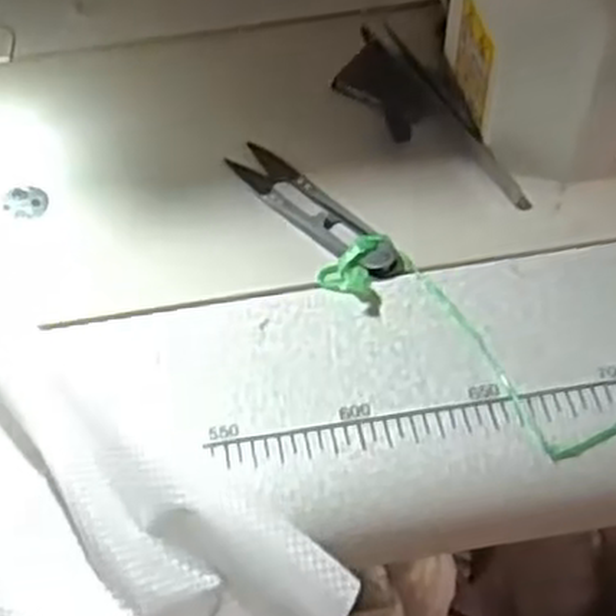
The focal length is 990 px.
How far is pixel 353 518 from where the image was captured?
0.358 metres

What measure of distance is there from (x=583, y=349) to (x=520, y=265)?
45 millimetres

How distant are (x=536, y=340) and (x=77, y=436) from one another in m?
0.179

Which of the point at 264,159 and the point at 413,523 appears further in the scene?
the point at 264,159

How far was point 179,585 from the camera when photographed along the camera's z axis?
0.327 meters

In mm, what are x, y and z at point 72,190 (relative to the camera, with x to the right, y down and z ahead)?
(-107, -54, 447)

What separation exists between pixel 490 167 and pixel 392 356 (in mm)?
106

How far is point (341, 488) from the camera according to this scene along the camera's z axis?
358mm

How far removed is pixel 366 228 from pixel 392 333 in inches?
2.10

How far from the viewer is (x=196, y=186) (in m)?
0.447

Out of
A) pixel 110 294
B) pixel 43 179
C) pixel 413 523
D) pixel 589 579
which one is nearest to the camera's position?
pixel 413 523

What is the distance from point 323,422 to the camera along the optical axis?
0.373 m

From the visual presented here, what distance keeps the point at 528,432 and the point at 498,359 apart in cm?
3.2

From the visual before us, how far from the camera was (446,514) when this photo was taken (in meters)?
0.363

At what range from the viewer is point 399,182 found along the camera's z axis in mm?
438

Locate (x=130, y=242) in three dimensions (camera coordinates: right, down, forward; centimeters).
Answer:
(-7.7, -2.8, 42.7)

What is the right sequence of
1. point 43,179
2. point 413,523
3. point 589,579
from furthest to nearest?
point 589,579 > point 43,179 > point 413,523

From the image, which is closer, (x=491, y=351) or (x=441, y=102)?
(x=491, y=351)

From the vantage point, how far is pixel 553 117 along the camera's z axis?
1.361 feet

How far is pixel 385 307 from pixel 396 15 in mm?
176

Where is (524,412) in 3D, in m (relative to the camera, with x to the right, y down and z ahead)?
(0.080, 0.039, 0.374)

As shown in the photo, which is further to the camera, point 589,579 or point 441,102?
point 589,579

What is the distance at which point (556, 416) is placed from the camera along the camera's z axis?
372mm
